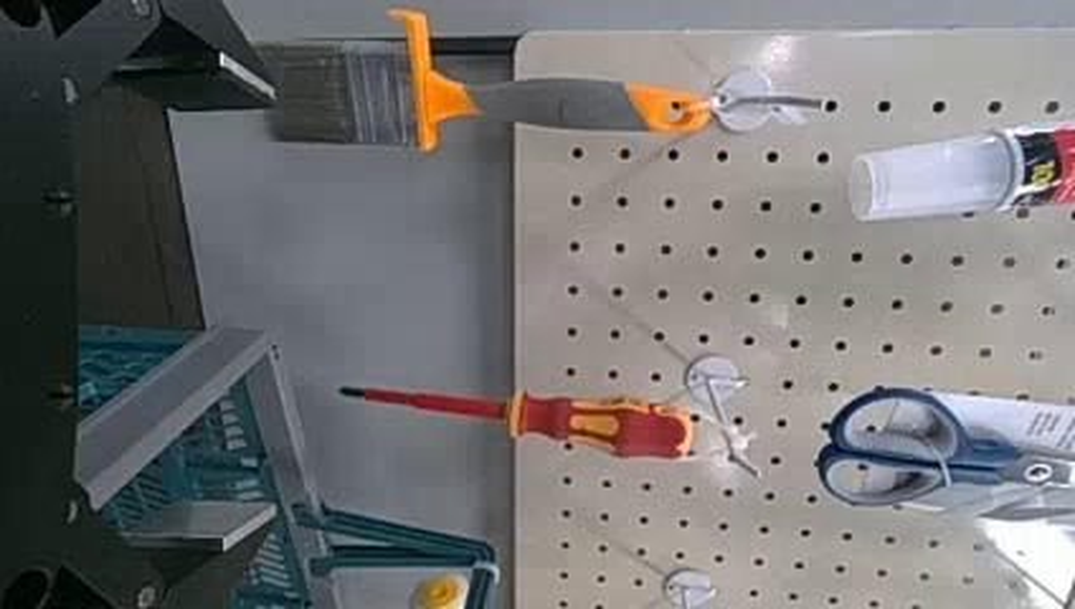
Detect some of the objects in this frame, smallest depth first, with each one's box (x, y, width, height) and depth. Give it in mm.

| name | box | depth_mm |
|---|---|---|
| blue handled scissors | [816, 388, 259, 117] | 271 |
| orange gray paintbrush | [259, 10, 453, 140] | 275 |
| white pegboard hook | [710, 69, 114, 63] | 307 |
| beige pegboard | [517, 30, 558, 579] | 352 |
| white pegboard hook | [685, 355, 76, 122] | 365 |

